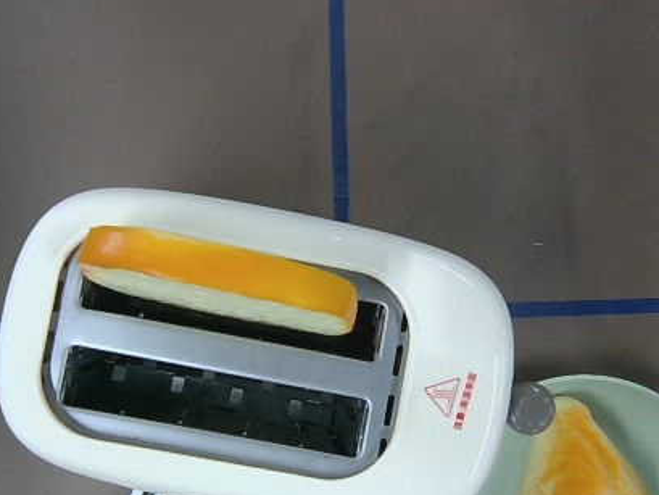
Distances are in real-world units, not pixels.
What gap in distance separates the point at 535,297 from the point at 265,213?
0.240 meters

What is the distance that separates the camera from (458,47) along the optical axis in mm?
490

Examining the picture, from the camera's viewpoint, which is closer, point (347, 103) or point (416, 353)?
point (416, 353)

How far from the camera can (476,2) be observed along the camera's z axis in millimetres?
491

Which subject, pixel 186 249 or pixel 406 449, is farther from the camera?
pixel 406 449

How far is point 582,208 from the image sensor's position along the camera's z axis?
0.495 metres

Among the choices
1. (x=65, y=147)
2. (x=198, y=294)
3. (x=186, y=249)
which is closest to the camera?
(x=186, y=249)

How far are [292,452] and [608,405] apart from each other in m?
0.260

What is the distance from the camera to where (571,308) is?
49.4 cm

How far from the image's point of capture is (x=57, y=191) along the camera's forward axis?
470 mm

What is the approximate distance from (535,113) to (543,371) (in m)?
0.169

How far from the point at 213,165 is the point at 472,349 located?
0.229 m

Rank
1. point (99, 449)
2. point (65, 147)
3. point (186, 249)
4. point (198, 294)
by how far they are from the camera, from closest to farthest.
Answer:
point (186, 249), point (198, 294), point (99, 449), point (65, 147)

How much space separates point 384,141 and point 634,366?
0.223 m

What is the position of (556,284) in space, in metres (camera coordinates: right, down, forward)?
(0.149, 0.025, 0.494)

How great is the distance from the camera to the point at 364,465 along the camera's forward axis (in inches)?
12.50

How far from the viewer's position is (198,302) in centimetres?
29.1

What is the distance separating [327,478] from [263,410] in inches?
2.07

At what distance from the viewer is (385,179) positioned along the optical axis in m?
0.486

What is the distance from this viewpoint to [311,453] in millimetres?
317

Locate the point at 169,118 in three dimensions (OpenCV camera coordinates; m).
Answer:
(-0.102, -0.082, 0.476)

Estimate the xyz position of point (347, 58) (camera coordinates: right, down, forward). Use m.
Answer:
(0.011, -0.121, 0.485)
